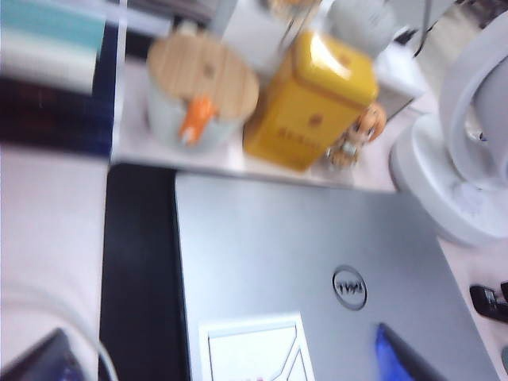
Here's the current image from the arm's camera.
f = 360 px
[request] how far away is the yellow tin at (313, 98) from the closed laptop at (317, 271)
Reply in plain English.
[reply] About 0.166 m.
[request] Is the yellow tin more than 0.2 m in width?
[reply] no
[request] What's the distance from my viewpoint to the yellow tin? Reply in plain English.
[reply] It's 0.347 m away.
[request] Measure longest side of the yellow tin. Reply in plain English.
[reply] That's around 0.146 m.
